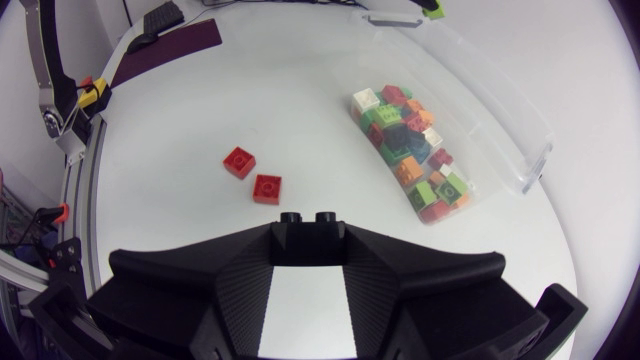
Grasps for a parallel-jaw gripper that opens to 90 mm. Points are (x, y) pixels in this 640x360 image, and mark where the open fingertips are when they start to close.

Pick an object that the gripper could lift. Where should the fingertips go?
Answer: [[236, 182], [256, 158]]

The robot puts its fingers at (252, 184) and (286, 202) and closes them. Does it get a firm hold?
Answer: Yes

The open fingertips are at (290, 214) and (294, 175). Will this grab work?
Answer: No

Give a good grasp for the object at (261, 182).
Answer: [[248, 190], [289, 194]]

